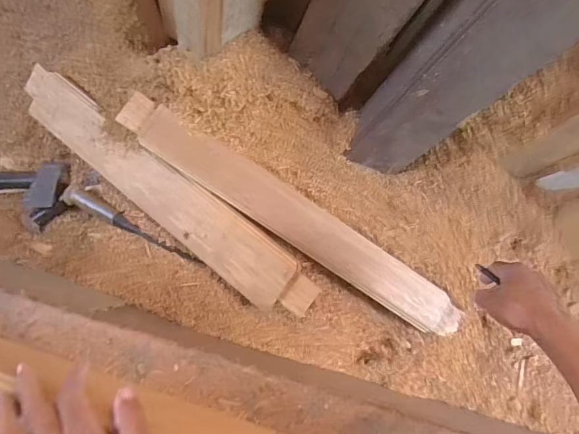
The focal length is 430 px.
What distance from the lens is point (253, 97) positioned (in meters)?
0.735

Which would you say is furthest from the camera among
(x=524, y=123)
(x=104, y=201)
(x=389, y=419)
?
(x=104, y=201)

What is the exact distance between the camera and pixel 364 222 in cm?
85.0

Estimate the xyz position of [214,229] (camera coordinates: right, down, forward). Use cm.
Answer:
(-13.4, 2.3, 77.3)

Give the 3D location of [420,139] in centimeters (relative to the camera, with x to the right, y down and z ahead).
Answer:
(22.1, -13.0, 72.1)

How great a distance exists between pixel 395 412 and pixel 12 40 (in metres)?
1.107

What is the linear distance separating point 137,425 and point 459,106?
56.5cm

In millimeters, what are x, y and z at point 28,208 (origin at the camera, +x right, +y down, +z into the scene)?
(-557, -18, 916)

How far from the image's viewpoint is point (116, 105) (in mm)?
842

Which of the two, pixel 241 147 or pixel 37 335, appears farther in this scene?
pixel 241 147

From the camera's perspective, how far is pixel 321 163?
82.2 cm

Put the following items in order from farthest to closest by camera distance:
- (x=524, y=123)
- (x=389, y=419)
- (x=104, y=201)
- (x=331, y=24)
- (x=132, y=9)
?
1. (x=104, y=201)
2. (x=132, y=9)
3. (x=524, y=123)
4. (x=331, y=24)
5. (x=389, y=419)

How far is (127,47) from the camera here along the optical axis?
0.815m

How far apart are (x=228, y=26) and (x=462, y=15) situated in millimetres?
334

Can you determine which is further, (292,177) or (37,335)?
(292,177)

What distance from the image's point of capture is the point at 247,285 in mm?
756

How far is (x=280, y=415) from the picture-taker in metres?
0.502

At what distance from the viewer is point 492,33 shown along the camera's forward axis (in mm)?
489

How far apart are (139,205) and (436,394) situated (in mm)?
688

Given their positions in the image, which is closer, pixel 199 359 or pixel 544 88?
pixel 199 359

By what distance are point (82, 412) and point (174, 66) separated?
21.94 inches

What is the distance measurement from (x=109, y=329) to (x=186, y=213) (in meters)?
0.300

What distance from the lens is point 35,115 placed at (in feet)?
3.000
